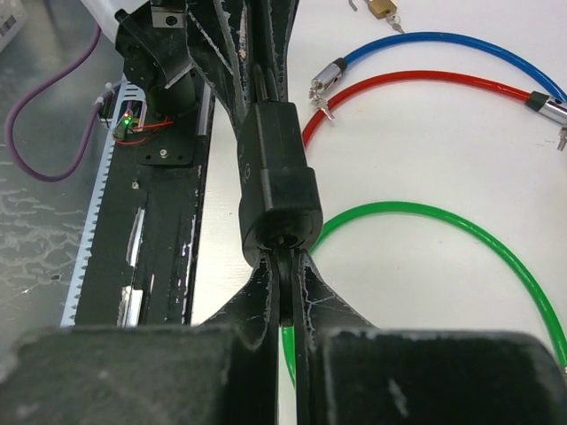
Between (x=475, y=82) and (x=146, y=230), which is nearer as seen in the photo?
(x=146, y=230)

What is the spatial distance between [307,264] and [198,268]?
1.070 ft

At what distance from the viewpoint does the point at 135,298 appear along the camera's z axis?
41.2 centimetres

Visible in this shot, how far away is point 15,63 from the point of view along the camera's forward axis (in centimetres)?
56.1

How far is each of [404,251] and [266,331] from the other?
1.288 ft

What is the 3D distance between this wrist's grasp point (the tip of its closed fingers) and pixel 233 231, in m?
0.306

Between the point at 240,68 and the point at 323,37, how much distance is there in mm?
476

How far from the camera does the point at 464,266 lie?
43.0cm

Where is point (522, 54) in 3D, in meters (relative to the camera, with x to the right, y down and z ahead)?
(0.370, -0.245, 0.579)

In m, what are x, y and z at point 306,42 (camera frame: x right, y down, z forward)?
(0.036, -0.260, 0.585)

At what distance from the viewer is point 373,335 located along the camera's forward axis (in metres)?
0.034

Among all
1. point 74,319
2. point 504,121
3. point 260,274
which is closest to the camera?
point 260,274

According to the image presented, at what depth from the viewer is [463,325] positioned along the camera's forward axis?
1.319 ft

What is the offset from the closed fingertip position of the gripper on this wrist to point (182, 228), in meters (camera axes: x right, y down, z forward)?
(-0.119, 0.002, 0.299)

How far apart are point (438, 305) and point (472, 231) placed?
100 mm

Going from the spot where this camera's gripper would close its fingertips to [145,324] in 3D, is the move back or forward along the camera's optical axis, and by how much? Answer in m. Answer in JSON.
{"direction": "forward", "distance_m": 0.254}

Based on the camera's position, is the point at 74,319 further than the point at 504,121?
No

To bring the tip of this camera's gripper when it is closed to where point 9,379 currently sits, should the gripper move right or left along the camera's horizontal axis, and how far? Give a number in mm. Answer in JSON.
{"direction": "left", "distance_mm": 26}

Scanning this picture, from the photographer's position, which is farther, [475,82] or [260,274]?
[475,82]

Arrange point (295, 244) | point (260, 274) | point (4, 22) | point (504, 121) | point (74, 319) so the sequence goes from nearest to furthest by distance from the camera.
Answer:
point (260, 274) < point (295, 244) < point (74, 319) < point (504, 121) < point (4, 22)

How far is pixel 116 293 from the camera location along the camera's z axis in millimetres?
413

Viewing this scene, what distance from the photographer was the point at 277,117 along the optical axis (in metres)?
0.140

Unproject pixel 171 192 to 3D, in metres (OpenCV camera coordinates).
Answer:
(-0.136, -0.024, 0.468)

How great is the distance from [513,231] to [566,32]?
1.290 feet

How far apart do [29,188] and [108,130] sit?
11.7 cm

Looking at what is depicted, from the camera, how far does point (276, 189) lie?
4.89 inches

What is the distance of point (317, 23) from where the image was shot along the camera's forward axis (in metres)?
0.605
